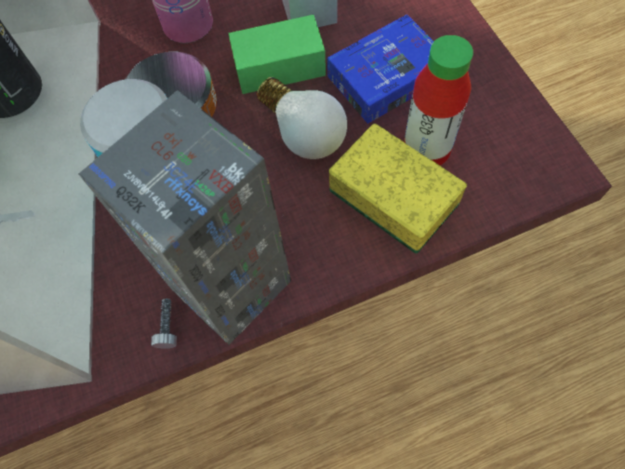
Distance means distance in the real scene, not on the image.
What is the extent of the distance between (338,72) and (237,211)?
0.265 metres

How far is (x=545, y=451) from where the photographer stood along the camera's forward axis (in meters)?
1.100

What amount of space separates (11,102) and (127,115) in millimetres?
203

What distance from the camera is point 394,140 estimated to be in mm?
492

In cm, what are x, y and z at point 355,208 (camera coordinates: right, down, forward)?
(3.7, -2.2, 50.3)

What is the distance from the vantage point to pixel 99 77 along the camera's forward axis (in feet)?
1.908

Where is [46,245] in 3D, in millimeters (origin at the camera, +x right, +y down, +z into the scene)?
(-234, 9, 500)

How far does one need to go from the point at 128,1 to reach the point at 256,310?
15.25 inches

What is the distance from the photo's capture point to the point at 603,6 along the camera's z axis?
154.0 centimetres

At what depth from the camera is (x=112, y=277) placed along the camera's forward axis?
490mm

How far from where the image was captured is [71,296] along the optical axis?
480 millimetres

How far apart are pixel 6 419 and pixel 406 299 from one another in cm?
90.3

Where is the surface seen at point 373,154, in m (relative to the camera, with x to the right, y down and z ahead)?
(0.051, -0.067, 0.488)

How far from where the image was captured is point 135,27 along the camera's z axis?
23.91 inches

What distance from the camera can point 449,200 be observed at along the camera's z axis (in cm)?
46.7

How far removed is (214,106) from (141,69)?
0.075 m

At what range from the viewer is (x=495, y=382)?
115.5 centimetres
